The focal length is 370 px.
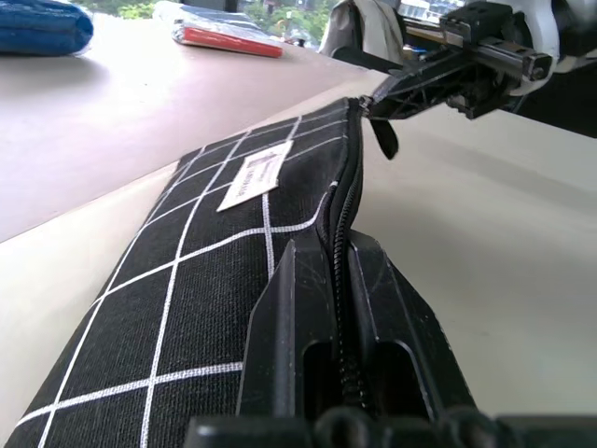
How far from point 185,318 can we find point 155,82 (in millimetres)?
337

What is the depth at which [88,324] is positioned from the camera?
12.3 cm

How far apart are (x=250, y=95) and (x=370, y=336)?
37.6cm

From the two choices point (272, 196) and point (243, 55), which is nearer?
point (272, 196)

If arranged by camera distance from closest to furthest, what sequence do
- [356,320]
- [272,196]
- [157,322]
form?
[356,320] → [157,322] → [272,196]

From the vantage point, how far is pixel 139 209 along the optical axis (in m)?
0.206

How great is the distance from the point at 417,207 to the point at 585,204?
8.08 inches

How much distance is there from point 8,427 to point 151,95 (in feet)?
0.970

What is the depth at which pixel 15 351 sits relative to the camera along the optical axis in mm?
129

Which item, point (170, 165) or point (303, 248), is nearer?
point (303, 248)

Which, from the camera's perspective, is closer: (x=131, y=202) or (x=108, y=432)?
(x=108, y=432)

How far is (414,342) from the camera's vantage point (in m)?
0.061

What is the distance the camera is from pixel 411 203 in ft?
0.899

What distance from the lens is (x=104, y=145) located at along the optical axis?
0.253 meters

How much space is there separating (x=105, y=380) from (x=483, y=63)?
0.744 feet

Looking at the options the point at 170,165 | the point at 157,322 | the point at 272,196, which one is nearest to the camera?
the point at 157,322

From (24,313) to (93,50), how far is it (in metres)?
0.381

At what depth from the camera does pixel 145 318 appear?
11.1 centimetres

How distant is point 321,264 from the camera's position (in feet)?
0.256

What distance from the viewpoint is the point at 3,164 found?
21.1 cm

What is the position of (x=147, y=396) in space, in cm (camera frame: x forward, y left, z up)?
(9.0, 3.8, -4.3)

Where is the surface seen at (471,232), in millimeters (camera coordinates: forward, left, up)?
(259, -122, -6)

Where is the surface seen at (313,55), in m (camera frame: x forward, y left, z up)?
(0.657, -0.027, 0.304)
